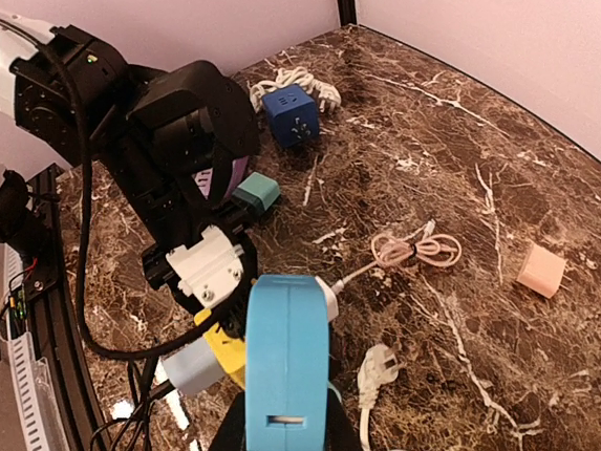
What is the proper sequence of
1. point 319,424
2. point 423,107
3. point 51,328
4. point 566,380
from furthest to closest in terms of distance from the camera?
point 423,107 → point 51,328 → point 566,380 → point 319,424

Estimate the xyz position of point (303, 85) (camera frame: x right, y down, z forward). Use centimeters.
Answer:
(0.6, -21.2, 51.8)

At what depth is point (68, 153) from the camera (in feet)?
0.635

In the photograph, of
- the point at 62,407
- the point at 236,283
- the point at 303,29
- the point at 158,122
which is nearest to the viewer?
the point at 158,122

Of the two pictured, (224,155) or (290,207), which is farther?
(290,207)

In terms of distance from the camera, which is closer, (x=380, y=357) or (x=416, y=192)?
(x=380, y=357)

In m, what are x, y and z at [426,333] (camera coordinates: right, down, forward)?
(0.120, 0.101, 0.317)

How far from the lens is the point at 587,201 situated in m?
0.364

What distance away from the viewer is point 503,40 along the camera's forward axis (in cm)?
46.3

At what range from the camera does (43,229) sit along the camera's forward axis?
44.8 centimetres

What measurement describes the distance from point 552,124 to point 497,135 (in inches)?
5.35

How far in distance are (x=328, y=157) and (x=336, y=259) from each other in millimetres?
155

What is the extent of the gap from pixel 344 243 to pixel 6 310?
1.631 ft

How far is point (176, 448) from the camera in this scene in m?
0.282

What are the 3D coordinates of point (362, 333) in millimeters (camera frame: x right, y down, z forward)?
(59, 102, 329)

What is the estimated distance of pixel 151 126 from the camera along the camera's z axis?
0.646 ft

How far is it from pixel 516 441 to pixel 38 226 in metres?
0.640

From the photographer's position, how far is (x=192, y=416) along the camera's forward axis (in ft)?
0.983

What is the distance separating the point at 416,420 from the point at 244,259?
204 mm

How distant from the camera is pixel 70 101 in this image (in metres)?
0.169

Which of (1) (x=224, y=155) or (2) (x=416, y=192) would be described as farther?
(2) (x=416, y=192)

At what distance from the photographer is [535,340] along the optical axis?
0.289 meters

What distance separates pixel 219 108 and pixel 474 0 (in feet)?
1.703
